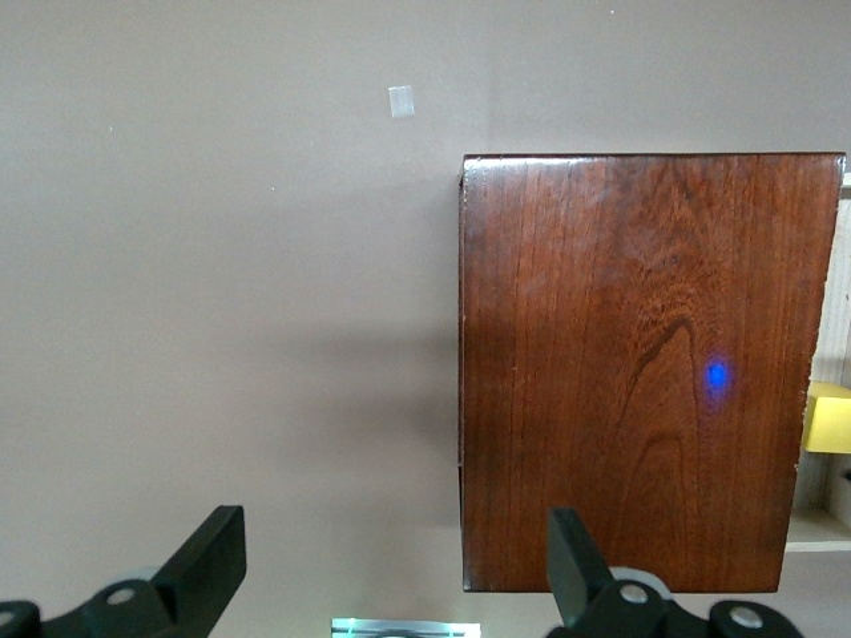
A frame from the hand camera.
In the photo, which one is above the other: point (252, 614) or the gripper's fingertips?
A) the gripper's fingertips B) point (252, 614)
A
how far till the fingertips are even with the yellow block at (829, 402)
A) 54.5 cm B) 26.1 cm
B
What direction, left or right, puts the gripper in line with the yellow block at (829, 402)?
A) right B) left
A
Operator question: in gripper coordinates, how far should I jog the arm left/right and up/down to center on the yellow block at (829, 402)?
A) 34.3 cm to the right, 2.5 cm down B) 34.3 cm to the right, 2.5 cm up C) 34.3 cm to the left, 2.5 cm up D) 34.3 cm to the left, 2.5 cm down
A
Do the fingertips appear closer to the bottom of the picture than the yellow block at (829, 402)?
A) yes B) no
A
